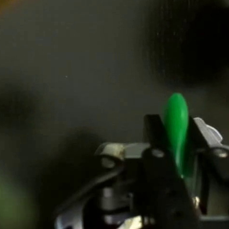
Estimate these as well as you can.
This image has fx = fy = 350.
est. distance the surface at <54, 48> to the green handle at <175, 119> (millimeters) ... 90
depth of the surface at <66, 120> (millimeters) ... 218
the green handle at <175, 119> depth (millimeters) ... 155
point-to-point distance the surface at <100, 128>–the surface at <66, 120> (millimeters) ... 28
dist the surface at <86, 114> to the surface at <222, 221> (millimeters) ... 141
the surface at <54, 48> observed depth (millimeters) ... 205
